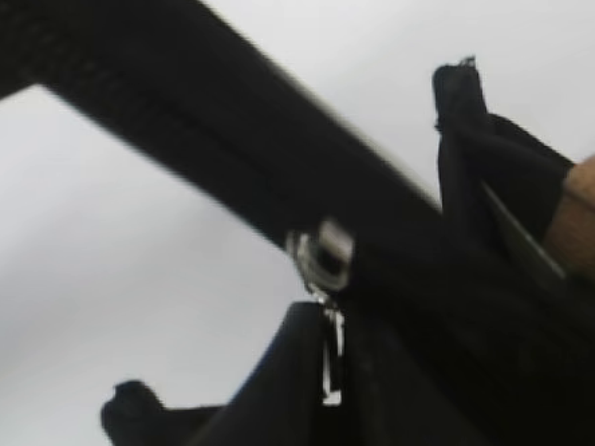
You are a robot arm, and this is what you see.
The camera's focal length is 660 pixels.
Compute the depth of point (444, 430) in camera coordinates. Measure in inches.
From the viewpoint of this photo, point (444, 430) is 3.0 in away.
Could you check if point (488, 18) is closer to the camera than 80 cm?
Yes
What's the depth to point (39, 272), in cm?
The camera is separated from point (39, 272) by 36.7 cm.
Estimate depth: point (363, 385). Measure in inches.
Relative to the camera, point (363, 385) sits at a depth of 3.5 in.
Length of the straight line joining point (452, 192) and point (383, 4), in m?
From point (452, 192) to point (383, 4) it is 0.258 m.
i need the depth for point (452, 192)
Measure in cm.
The range from the camera to point (452, 192) is 13.9 cm.
